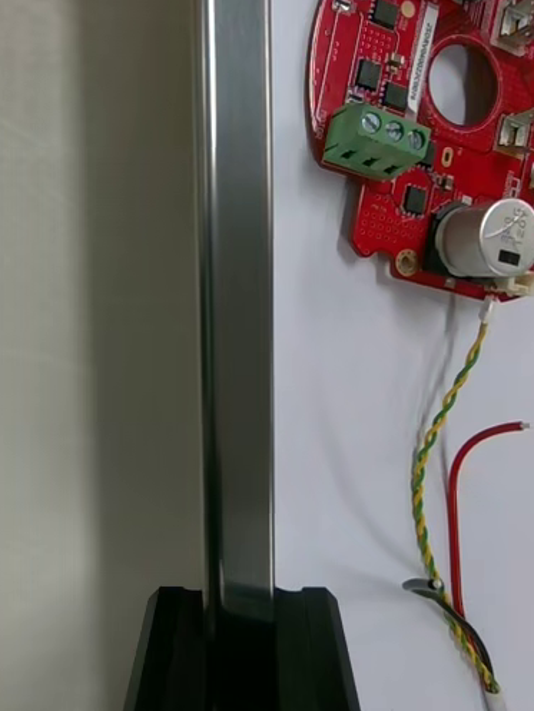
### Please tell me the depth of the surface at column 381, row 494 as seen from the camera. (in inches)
7.8 inches.

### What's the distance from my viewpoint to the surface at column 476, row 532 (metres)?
0.216 metres.

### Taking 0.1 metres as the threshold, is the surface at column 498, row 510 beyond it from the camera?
Yes.

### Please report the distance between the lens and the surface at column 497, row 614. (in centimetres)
22.7 centimetres.

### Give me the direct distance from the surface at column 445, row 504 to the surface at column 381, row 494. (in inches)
1.1 inches.

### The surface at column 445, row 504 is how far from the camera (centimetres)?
20.9 centimetres.

